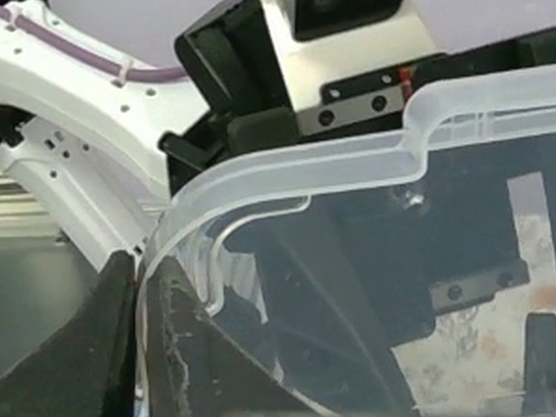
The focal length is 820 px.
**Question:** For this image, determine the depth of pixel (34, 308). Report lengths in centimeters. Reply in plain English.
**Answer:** Pixel (34, 308) sits 89.6 cm from the camera.

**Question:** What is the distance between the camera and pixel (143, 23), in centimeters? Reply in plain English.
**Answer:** The depth of pixel (143, 23) is 82.3 cm.

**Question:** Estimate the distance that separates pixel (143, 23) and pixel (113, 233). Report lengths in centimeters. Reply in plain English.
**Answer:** Taking depth into account, pixel (143, 23) and pixel (113, 233) are 31.0 cm apart.

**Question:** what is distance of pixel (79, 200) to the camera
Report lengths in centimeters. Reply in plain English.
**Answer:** Looking through the camera, pixel (79, 200) is about 58.8 cm away.

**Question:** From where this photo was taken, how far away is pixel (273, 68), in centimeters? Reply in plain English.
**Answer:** From the viewpoint of this photo, pixel (273, 68) is 36.0 cm away.

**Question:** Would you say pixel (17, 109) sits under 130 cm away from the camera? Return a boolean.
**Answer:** true

